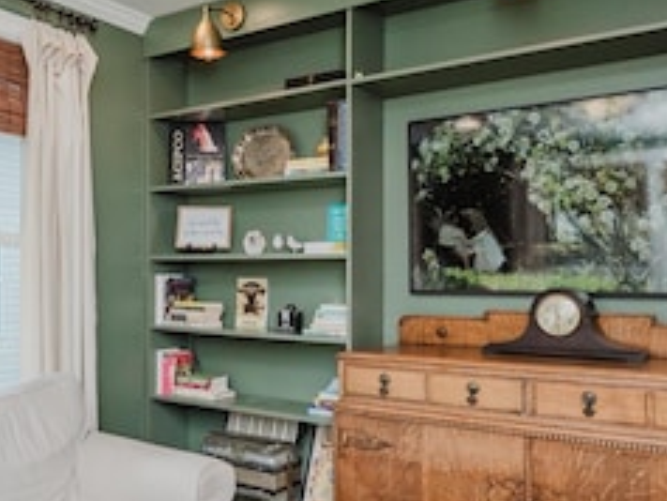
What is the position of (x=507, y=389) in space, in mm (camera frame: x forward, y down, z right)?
(2550, 467, 555)

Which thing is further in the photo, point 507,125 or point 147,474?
point 507,125

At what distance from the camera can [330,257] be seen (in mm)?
3235

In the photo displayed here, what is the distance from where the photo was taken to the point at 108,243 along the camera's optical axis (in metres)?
3.57

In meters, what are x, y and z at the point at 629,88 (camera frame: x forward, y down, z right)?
(2.88, -0.57, 1.03)

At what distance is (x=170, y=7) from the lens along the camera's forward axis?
11.9ft

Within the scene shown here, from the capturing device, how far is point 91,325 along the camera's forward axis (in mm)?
3277

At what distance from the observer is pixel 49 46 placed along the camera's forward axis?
320 centimetres

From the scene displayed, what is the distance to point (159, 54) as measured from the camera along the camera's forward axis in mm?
3786

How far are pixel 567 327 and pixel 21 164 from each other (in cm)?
232

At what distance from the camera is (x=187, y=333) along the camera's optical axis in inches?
150

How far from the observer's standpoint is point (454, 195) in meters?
3.17

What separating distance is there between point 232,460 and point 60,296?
1.08m

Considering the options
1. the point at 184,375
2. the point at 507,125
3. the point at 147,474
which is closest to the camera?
the point at 147,474

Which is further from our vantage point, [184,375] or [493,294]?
[184,375]

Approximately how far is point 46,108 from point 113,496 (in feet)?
5.51

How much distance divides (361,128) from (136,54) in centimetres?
132

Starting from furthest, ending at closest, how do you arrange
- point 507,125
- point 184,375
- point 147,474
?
point 184,375, point 507,125, point 147,474

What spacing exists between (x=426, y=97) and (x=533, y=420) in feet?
4.79

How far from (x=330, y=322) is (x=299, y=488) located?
2.59 ft

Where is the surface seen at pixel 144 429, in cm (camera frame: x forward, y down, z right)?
(365, 90, -96)

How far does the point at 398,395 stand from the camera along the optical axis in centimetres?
276
